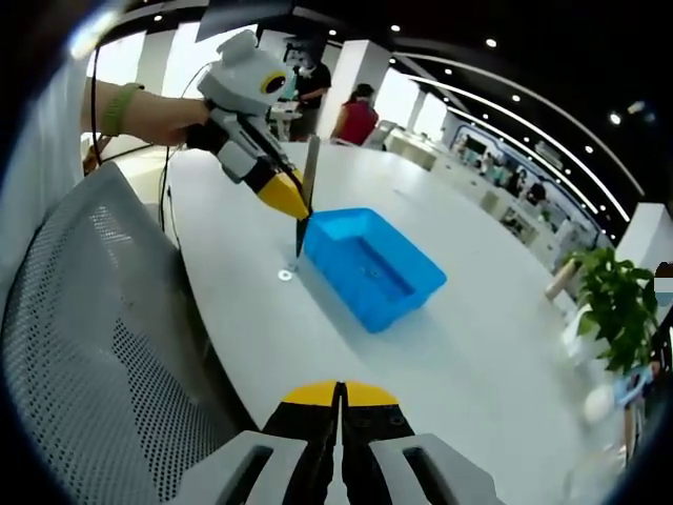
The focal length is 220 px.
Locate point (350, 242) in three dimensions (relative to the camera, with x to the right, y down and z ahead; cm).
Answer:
(1.8, -4.5, 34.3)

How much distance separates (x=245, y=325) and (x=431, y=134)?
5918 millimetres

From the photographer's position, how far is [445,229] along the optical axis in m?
0.512

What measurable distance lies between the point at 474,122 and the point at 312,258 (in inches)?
238.95

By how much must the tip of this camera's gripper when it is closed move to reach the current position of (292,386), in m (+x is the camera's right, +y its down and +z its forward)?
(-0.044, 0.039, 0.048)

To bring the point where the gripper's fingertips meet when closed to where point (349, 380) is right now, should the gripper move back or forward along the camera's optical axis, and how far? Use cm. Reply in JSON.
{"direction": "forward", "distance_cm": 6.6}

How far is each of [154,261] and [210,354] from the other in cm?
12.6

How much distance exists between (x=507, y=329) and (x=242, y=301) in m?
0.423

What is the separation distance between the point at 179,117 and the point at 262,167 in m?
0.102

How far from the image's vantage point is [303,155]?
63.2 centimetres

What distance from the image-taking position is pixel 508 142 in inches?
133.33

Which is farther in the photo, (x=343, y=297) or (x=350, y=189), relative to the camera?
(x=350, y=189)

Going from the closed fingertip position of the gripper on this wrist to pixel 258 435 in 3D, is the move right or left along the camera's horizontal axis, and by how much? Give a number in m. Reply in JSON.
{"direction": "left", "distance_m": 0.029}

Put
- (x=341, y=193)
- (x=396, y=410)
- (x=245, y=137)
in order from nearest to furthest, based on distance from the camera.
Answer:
1. (x=396, y=410)
2. (x=245, y=137)
3. (x=341, y=193)

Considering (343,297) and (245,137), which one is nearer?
(245,137)

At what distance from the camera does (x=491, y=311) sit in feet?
1.075

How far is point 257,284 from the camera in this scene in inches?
9.57

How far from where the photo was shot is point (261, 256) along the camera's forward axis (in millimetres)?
276

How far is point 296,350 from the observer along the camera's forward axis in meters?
0.200

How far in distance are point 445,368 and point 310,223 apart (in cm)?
24.4

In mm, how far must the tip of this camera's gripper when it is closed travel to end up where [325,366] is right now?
78

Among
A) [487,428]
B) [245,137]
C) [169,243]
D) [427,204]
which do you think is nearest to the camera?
[245,137]

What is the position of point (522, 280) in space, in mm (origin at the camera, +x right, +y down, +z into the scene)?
(524, 25, 476)

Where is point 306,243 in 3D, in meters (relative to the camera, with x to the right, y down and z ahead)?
(-0.044, -0.038, 0.296)

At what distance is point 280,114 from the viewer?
1.758m

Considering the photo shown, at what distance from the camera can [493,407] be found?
192mm

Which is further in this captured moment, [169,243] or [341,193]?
[341,193]
